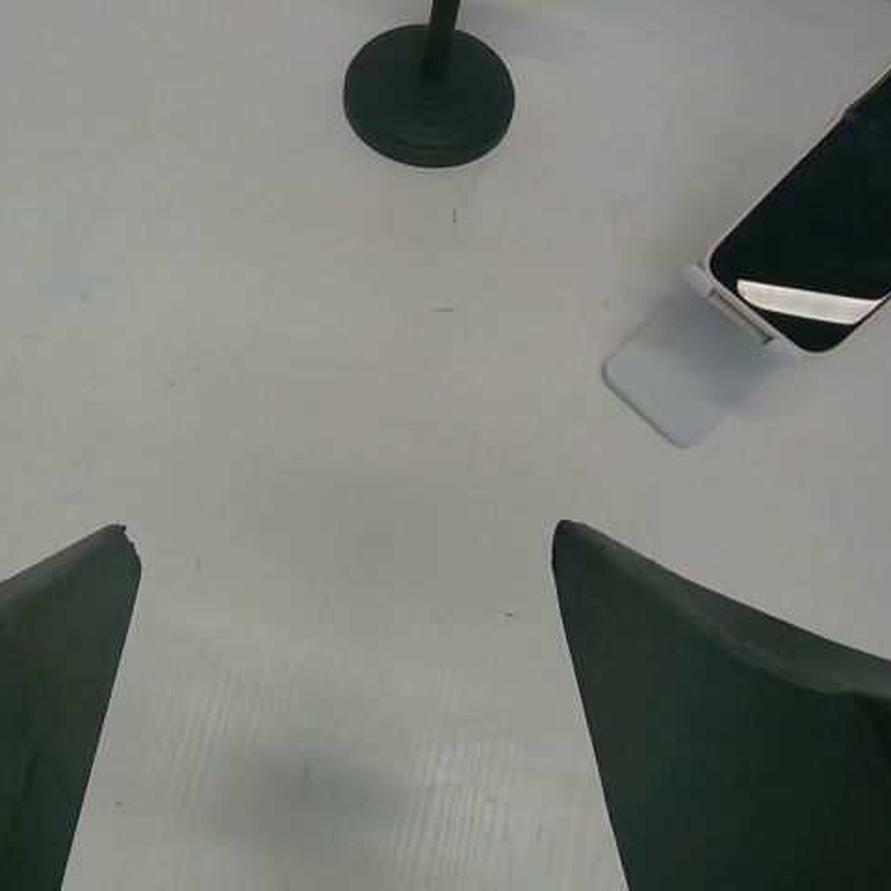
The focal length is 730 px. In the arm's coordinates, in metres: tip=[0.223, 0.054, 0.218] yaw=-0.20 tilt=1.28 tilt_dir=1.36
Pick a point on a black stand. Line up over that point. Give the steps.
Black stand: pixel (429, 91)
Going straight down, the gripper lands at: (329, 661)
Gap right in the picture ≈ 0.059 m
Gap up in the picture ≈ 0.347 m
Picture right, in the arm's axes = (cos(yaw), sin(yaw)) = (cos(-0.20), sin(-0.20)) = (0.980, -0.199)
Picture up, in the arm's axes = (-sin(yaw), cos(yaw)) = (0.199, 0.980)
Move = gap right × picture right + gap up × picture up = 0.059 × (0.980, -0.199) + 0.347 × (0.199, 0.980) = (0.127, 0.328) m
New position = tip + move = (0.223, 0.054) + (0.127, 0.328) = (0.350, 0.382) m
Distance to move = √(0.127² + 0.328²) = 0.352 m
Lined up already (within 0.02 m)? 0.352 ≥ 0.02, so no
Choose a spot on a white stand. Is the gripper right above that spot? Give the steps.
White stand: pixel (693, 362)
Going straight down, the gripper lands at: (329, 661)
Gap right in the picture ≈ 0.204 m
Gap up in the picture ≈ 0.163 m
Picture right, in the arm's axes = (cos(yaw), sin(yaw)) = (cos(-0.20), sin(-0.20)) = (0.980, -0.199)
Picture up, in the arm's axes = (-sin(yaw), cos(yaw)) = (0.199, 0.980)
Move = gap right × picture right + gap up × picture up = 0.204 × (0.980, -0.199) + 0.163 × (0.199, 0.980) = (0.232, 0.119) m
New position = tip + move = (0.223, 0.054) + (0.232, 0.119) = (0.455, 0.173) m
Distance to move = √(0.232² + 0.119²) = 0.261 m
Lined up (within 0.02 m)? 0.261 ≥ 0.02, so no
